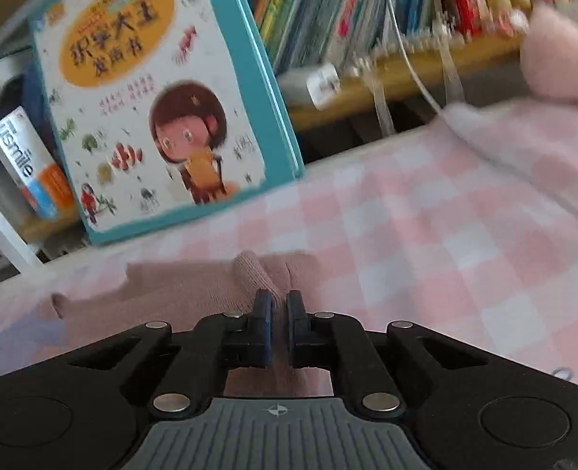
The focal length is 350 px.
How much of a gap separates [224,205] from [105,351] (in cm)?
23.4

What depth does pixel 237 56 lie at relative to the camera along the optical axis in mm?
254

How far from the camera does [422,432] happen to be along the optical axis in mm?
48

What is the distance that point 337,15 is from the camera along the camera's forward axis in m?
0.30

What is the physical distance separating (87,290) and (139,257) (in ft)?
0.21

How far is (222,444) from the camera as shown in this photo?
0.05 meters

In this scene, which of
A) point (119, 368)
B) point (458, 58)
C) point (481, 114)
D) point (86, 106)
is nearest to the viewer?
point (119, 368)

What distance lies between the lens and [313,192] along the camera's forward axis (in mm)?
263

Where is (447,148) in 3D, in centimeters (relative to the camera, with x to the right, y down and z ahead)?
(11.6, -6.2, 23.6)

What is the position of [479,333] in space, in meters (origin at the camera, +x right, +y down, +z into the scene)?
(0.083, 0.044, 0.135)

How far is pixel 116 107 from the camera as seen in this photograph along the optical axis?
0.29 meters

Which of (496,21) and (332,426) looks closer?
(332,426)

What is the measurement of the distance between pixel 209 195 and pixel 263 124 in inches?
3.04

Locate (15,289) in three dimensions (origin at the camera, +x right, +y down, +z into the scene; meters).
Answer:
(-0.373, 0.081, 0.379)

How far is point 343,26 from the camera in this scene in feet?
1.02

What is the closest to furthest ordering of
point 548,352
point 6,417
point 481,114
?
point 6,417 < point 548,352 < point 481,114

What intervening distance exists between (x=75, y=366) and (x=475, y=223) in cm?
19.3

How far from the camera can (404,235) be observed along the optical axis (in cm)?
19.7

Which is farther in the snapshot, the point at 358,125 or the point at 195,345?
the point at 358,125

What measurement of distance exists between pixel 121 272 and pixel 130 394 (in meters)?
0.26

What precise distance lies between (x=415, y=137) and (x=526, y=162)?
0.324ft

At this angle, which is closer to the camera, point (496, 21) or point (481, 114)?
point (481, 114)

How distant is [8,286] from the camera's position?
0.40m
